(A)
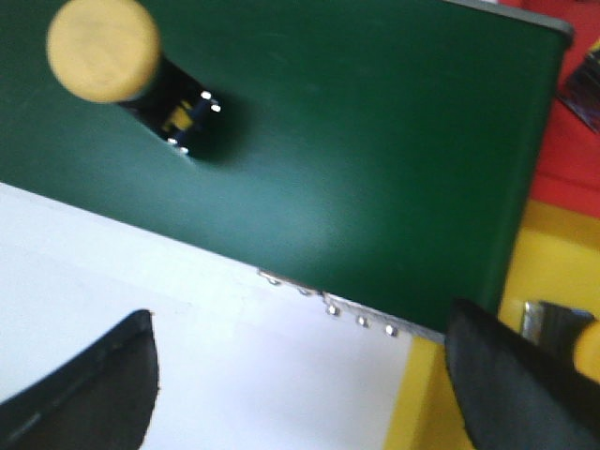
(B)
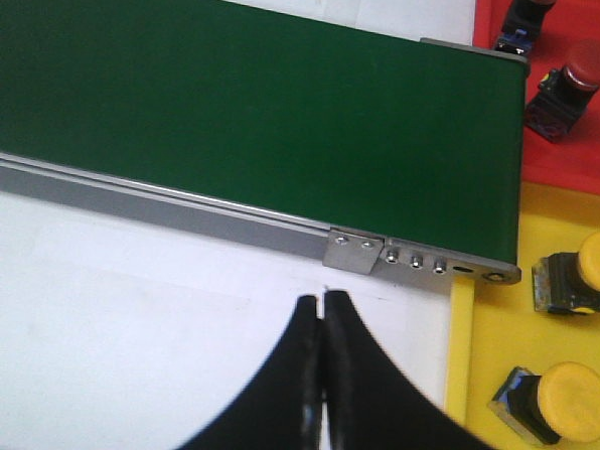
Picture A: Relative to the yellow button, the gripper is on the right.
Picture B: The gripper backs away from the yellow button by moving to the left.
